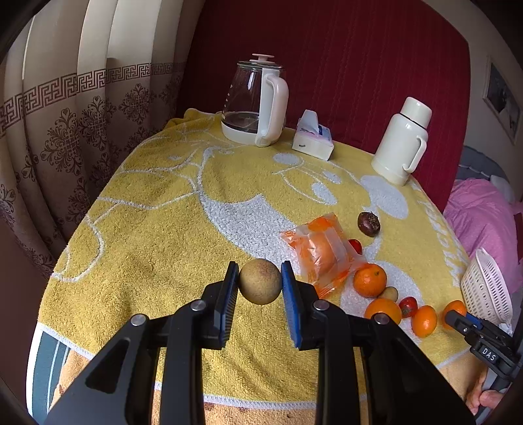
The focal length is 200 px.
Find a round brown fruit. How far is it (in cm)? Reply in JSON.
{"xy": [260, 285], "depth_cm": 10.9}
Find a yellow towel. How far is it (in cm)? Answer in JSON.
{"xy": [163, 203], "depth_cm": 24.7}
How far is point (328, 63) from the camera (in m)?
0.73
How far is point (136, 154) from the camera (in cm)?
29.4
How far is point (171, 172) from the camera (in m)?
0.30
